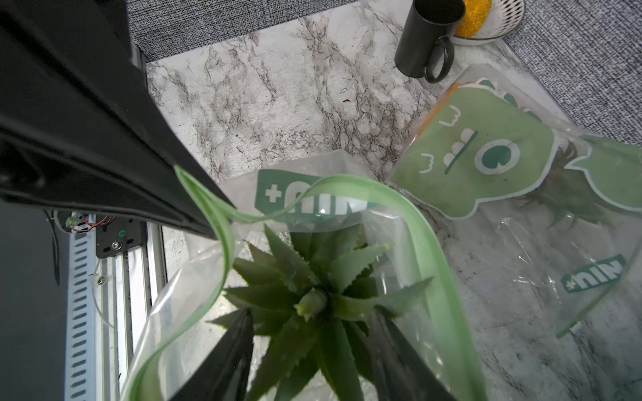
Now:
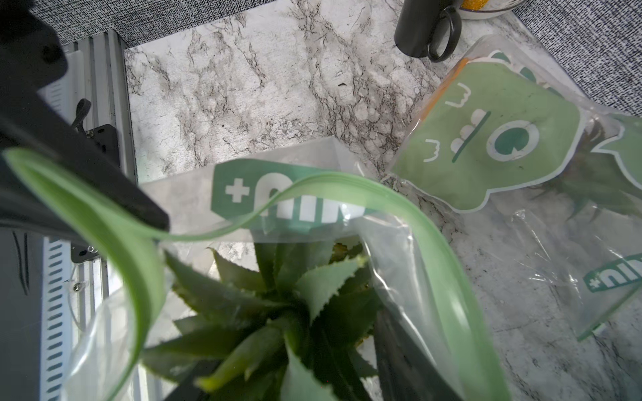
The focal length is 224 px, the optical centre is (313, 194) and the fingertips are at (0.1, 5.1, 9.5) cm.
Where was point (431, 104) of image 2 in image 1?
[426, 123]
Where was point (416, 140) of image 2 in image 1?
[413, 154]
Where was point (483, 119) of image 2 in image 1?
[471, 137]
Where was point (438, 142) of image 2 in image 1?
[432, 156]
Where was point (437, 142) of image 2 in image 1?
[431, 156]
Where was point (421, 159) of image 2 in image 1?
[417, 171]
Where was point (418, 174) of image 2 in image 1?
[415, 184]
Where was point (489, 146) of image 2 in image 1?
[477, 161]
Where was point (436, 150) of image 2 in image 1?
[430, 163]
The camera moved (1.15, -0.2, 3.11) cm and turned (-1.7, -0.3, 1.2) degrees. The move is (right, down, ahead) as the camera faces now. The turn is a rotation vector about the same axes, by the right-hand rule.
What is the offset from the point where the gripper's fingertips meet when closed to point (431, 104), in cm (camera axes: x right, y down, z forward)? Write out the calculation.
Same point in image 1: (426, 123)
Lens distortion: small
With the camera's turn undone = (426, 123) rotated by (1.7, 0.3, -1.2) degrees = (427, 113)
Parallax in y = 113 − 104 = 9 px, too small to triangulate
Depth ≈ 26.2 cm
Right of the camera ≈ 13.9 cm
Down from the camera ≈ -9.8 cm
From the fingertips = (right, down, depth) − fingertips = (13.9, -9.8, 26.2) − (0.1, 5.1, 9.5) = (13.8, -14.9, 16.7) cm
Between the fingers? no
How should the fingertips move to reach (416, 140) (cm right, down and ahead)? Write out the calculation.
Same point in image 1: (413, 154)
Lens distortion: small
With the camera's turn undone = (413, 154) rotated by (1.7, 0.3, -1.2) degrees = (414, 145)
Parallax in y = 145 − 140 = 5 px, too small to triangulate
Depth ≈ 26.7 cm
Right of the camera ≈ 12.3 cm
Down from the camera ≈ -6.0 cm
From the fingertips = (right, down, depth) − fingertips = (12.3, -6.0, 26.7) − (0.1, 5.1, 9.5) = (12.2, -11.1, 17.2) cm
Between the fingers? no
